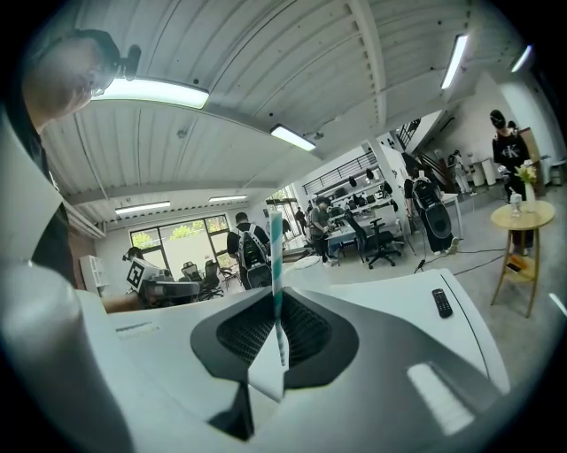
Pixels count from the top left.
closer to camera (point (394, 135) vs point (182, 196)): point (182, 196)
closer to camera (point (353, 226) vs point (277, 144)): point (353, 226)
closer to camera (point (244, 142) vs point (180, 150)): point (180, 150)
point (400, 202) distance from viewpoint: 2.5 m
Distance (point (394, 135), point (182, 196)): 10.5 m
